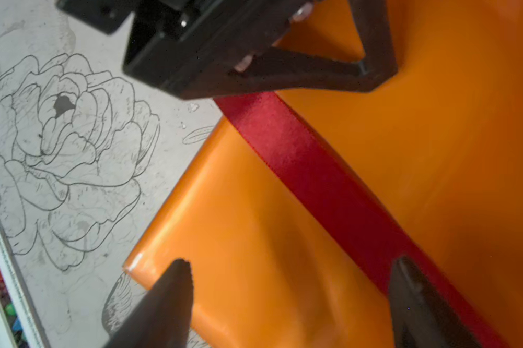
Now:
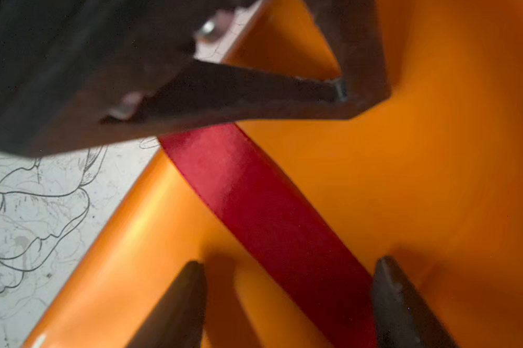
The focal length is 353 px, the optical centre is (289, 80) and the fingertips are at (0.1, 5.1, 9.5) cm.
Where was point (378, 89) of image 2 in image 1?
[389, 65]
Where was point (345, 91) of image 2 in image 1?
[366, 67]
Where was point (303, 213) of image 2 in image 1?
[336, 165]
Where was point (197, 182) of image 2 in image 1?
[250, 139]
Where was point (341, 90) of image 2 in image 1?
[363, 67]
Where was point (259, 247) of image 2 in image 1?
[304, 193]
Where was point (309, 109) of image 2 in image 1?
[341, 81]
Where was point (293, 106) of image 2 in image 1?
[331, 77]
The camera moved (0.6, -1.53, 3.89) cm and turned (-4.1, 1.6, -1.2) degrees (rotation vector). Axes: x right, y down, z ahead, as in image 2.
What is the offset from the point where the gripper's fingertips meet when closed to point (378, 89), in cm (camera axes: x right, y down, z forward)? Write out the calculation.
Same point in image 1: (389, 65)
Lens distortion: small
Without the rotation = (389, 65) rotated by (4.1, -1.6, 1.2) degrees = (379, 42)
Disparity in y = 42 - 89 = -47 px
Pixels from centre = 42 - 80 = -38 px
Depth = (focal length * move down - pixels from centre * move ahead) / disparity = (353 * (-1.53) - (-38) * 3.89) / (-47) = (-540.09 - (-147.82)) / (-47) = -392.27 / (-47) = 8.3 cm
Right of the camera = (x - centre x) * depth / focal length = (378 - 289) * 8.3 / 353 = 2.1 cm
Down from the camera = (y - centre y) * depth / focal length = (89 - 80) * 8.3 / 353 = 0.2 cm
Offset = (right, down, depth) - fingertips = (2.1, 0.2, 8.3) - (0.1, 5.1, 9.5) = (2.0, -4.9, -1.2) cm
Between the fingers? no
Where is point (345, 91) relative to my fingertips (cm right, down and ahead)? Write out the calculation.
Same point in image 1: (366, 67)
Lens distortion: small
Without the rotation = (366, 67) rotated by (4.1, -1.6, 1.2) degrees = (357, 43)
Disparity in y = 43 - 91 = -48 px
Pixels from centre = 43 - 80 = -37 px
Depth = (focal length * move down - pixels from centre * move ahead) / disparity = (353 * (-1.53) - (-37) * 3.89) / (-48) = (-540.09 - (-143.93)) / (-48) = -396.16 / (-48) = 8.3 cm
Right of the camera = (x - centre x) * depth / focal length = (345 - 289) * 8.3 / 353 = 1.3 cm
Down from the camera = (y - centre y) * depth / focal length = (91 - 80) * 8.3 / 353 = 0.3 cm
Offset = (right, down, depth) - fingertips = (1.3, 0.3, 8.3) - (0.1, 5.1, 9.5) = (1.2, -4.8, -1.2) cm
Between the fingers? no
